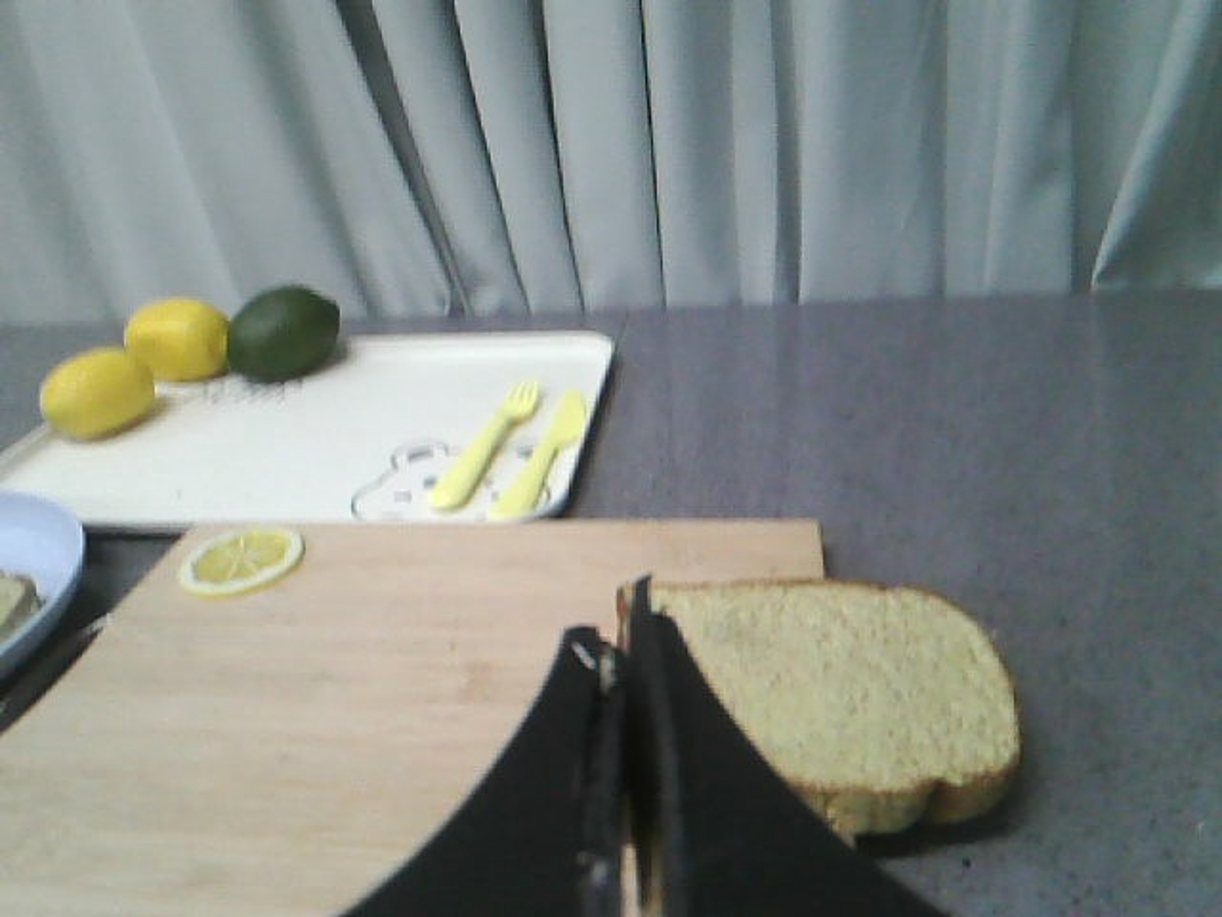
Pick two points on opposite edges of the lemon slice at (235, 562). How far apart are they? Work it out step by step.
Real span: about 6.1 cm
Opposite edges: (179, 574), (304, 549)
Apparent span = sqrt((304 - 179)^2 + (574 - 549)^2) = 127 px
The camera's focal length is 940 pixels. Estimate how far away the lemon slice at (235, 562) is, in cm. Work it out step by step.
Depth = focal length * real span / apparent span = 940 * 6.1 / 127 = 45.1 cm
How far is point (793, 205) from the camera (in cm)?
75.7
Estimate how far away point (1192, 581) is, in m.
0.429
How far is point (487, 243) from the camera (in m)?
0.793
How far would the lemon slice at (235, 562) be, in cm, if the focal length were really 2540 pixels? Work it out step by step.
Depth = focal length * real span / apparent span = 2540 * 6.1 / 127 = 122.0 cm
